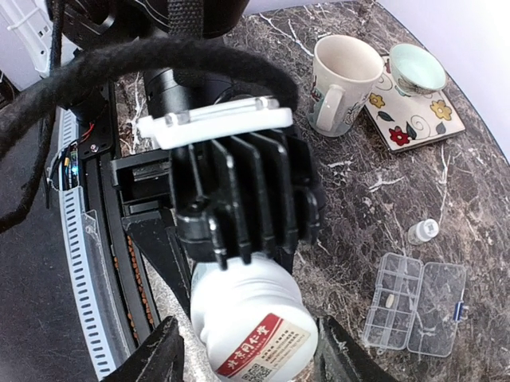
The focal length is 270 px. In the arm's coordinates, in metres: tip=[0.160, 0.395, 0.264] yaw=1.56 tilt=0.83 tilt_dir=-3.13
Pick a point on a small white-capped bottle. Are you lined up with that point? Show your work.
Small white-capped bottle: at (424, 231)
Spot straight below the gripper: (248, 329)
Gap right in the image ~ 0.227 m
Gap up in the image ~ 0.080 m
Image right, in the arm's axes = (cos(yaw), sin(yaw)) = (cos(1.56), sin(1.56)) = (0.011, 1.000)
Image up, in the arm's axes = (-sin(yaw), cos(yaw)) = (-1.000, 0.011)
Move = gap right * image right + gap up * image up = 0.227 * (0.011, 1.000) + 0.080 * (-1.000, 0.011) = (-0.078, 0.228) m
New position = tip + move = (0.160, 0.395) + (-0.078, 0.228) = (0.082, 0.623) m
Distance to move = sqrt((-0.078)**2 + 0.228**2) = 0.241 m
Lined up (within 0.02 m)? 0.241 >= 0.02, so no
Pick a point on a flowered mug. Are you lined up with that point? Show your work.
Flowered mug: at (347, 65)
Spot straight below the gripper: (248, 329)
Gap right in the image ~ 0.136 m
Gap up in the image ~ 0.304 m
Image right, in the arm's axes = (cos(yaw), sin(yaw)) = (cos(1.56), sin(1.56)) = (0.011, 1.000)
Image up, in the arm's axes = (-sin(yaw), cos(yaw)) = (-1.000, 0.011)
Move = gap right * image right + gap up * image up = 0.136 * (0.011, 1.000) + 0.304 * (-1.000, 0.011) = (-0.303, 0.139) m
New position = tip + move = (0.160, 0.395) + (-0.303, 0.139) = (-0.143, 0.534) m
Distance to move = sqrt((-0.303)**2 + 0.139**2) = 0.333 m
Lined up (within 0.02 m)? 0.333 >= 0.02, so no
